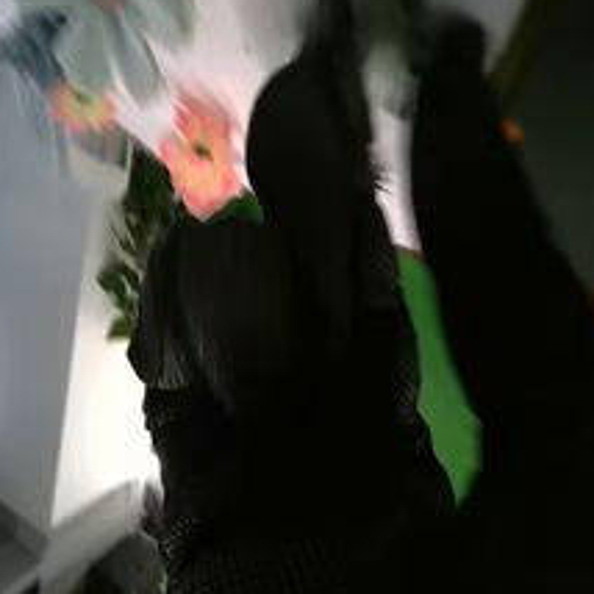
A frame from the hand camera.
depth of point [1, 373]
In metres, please. Round it. Just the number.

2.6

What's the camera depth reading for point [45, 292] (metres)? Round it. Just the number.

2.5

What's the distance to point [29, 373] from the camera position (metres)? Round it. Just the number.

2.6

Where along the depth axis is point [76, 181], counting from the camera (metres)? Round it. Just the number.

2.4

Give me the direct distance from point [12, 487] to point [37, 498]. In metres, please. Round it. Just the number.

0.2

Distance of point [37, 498] from the lens (metres)? Round it. Just the number.

2.6

